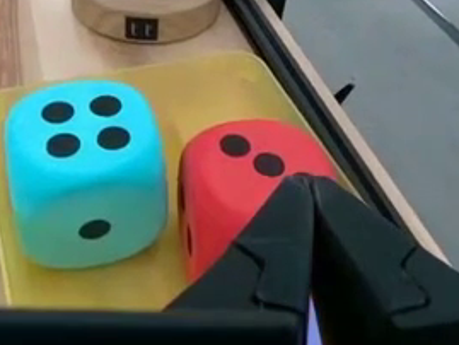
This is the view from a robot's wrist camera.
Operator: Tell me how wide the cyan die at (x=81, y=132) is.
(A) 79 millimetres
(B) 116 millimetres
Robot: (A) 79 millimetres
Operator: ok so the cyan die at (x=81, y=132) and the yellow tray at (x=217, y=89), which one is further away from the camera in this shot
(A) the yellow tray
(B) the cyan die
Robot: (A) the yellow tray
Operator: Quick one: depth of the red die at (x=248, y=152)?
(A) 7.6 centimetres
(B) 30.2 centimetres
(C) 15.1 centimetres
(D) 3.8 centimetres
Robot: (B) 30.2 centimetres
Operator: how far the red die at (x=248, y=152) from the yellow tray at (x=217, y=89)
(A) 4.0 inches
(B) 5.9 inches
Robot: (B) 5.9 inches
